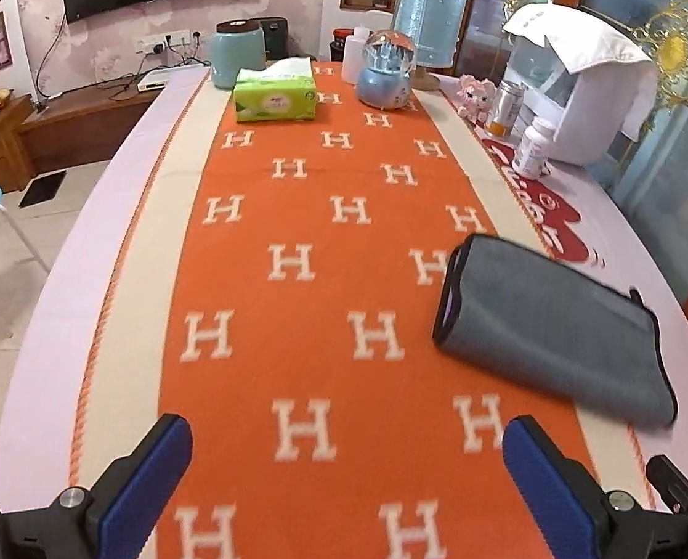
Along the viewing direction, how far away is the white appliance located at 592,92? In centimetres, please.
49.5 cm
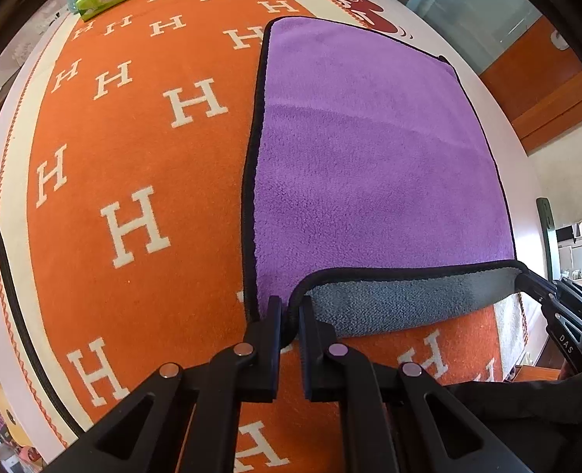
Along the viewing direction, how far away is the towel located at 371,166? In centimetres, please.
16.5 cm
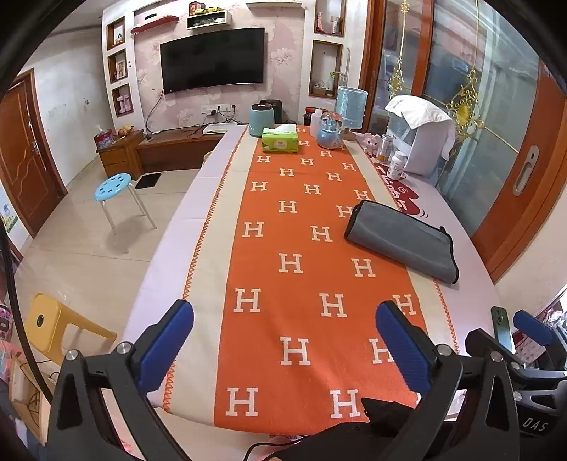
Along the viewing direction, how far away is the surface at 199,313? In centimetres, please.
34.3 cm
